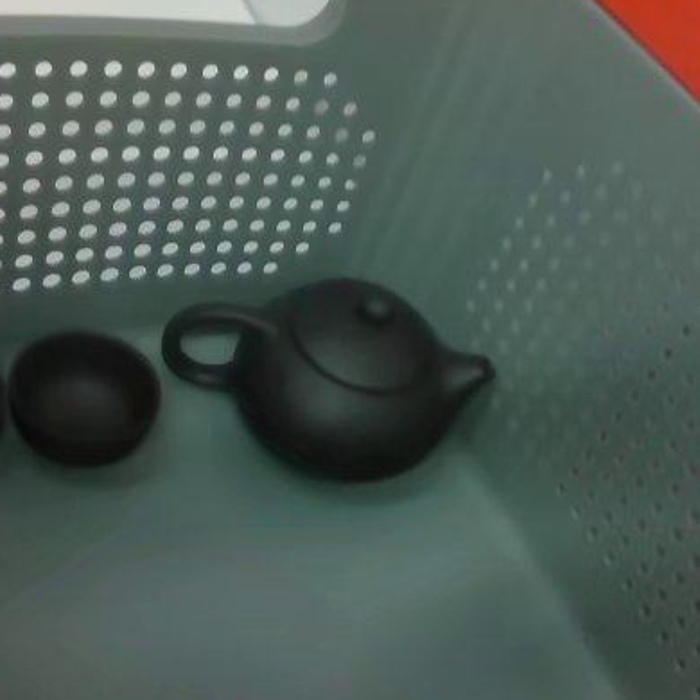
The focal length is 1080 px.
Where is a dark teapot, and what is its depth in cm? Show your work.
Pixel: (341, 379)
Opposite edges: (242, 307), (435, 444)
Span in the image = sqrt((435 - 242)^2 + (444 - 307)^2) = 237 px
Physical span: about 8.5 cm
Distance from the camera = focal length * physical span / span in the image = 1080 * 8.5 / 237 = 38.7 cm
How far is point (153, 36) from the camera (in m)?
0.31
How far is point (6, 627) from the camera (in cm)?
32.0
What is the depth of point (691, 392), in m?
0.33
